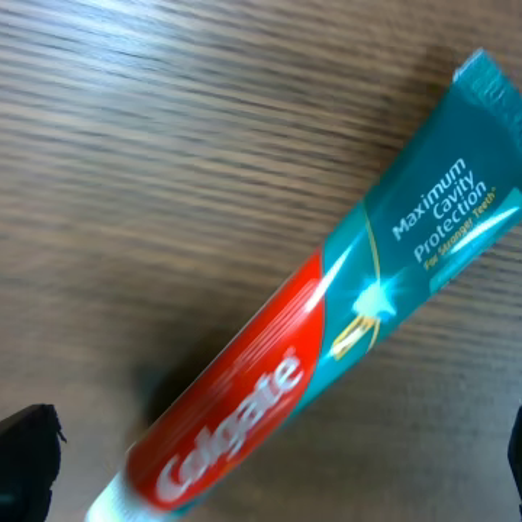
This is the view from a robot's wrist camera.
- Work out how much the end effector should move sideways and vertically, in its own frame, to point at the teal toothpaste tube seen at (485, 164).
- 1.6 inches to the right and 1.9 inches up.
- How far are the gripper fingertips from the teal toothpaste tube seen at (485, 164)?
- Approximately 2.6 inches.
